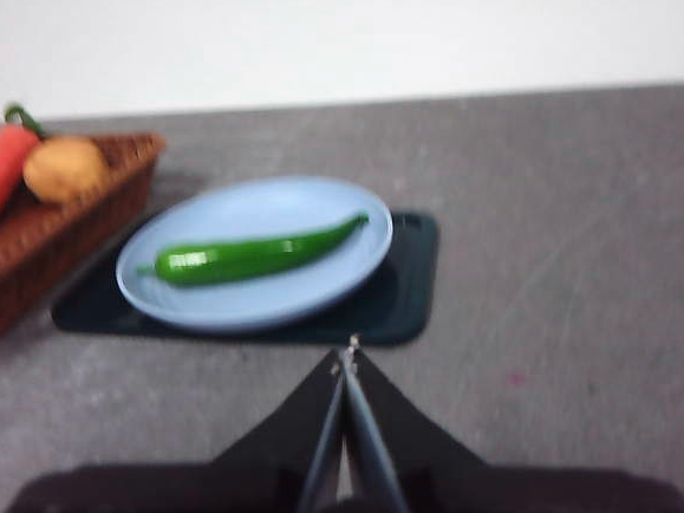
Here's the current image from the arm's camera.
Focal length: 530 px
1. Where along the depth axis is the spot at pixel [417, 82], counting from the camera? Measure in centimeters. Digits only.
69.8
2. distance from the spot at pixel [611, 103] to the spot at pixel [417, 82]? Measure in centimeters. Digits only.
23.2
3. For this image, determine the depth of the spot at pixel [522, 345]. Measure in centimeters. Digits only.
30.7
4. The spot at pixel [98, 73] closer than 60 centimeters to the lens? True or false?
False.
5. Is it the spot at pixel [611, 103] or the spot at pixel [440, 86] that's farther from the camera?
spot at pixel [440, 86]
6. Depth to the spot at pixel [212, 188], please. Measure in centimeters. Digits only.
54.8
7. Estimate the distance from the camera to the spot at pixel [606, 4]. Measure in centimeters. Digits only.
61.0
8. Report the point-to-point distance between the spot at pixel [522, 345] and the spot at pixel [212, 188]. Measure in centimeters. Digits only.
36.0
